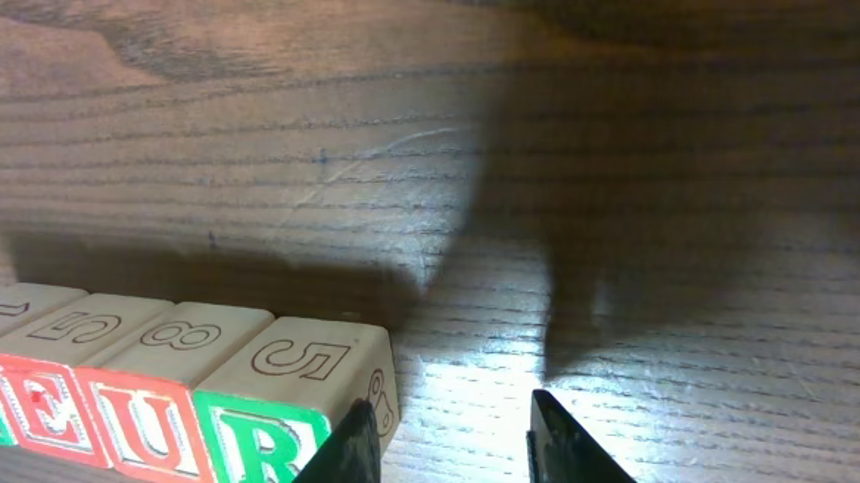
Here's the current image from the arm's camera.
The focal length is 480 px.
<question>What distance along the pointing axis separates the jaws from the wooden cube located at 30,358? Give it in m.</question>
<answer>0.010</answer>
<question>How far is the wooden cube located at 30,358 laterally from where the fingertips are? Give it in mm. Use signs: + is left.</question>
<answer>87</answer>
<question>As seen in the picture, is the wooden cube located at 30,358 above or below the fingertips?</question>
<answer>above</answer>
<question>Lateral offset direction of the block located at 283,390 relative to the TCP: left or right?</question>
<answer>left</answer>
